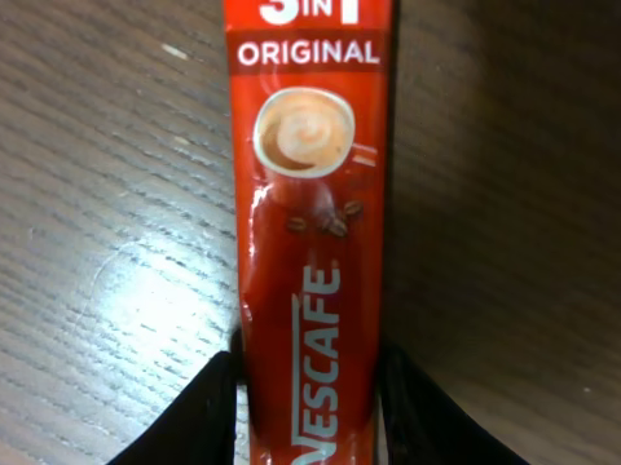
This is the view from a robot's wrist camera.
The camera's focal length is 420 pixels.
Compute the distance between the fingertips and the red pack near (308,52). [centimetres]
7.0
